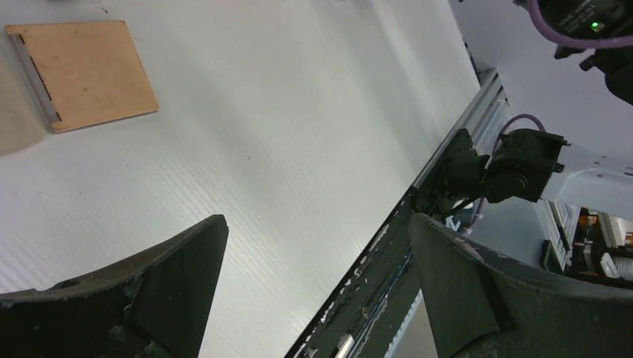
Input: my fingertips and the tan cloth located at (22, 130): how far apart?
Output: Approximately 18.5cm.
